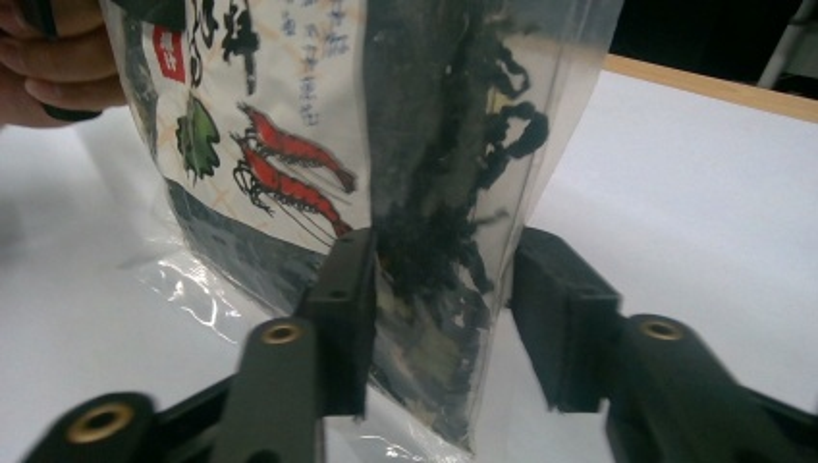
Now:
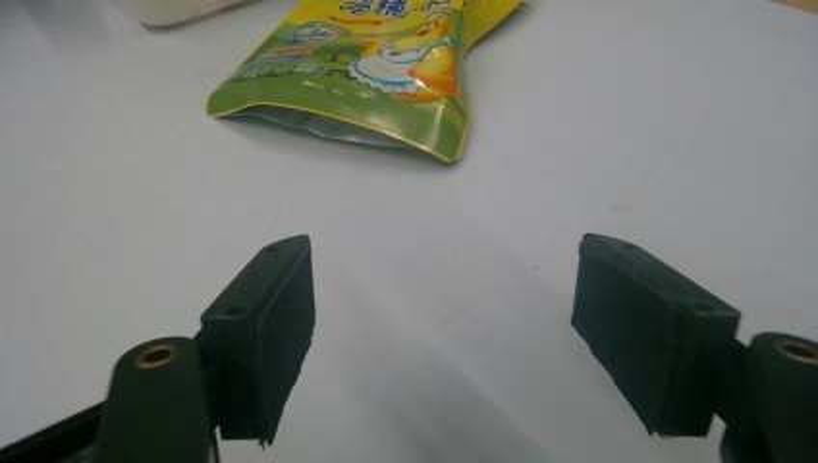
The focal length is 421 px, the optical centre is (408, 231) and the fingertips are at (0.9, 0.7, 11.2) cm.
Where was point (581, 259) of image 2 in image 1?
[533, 364]
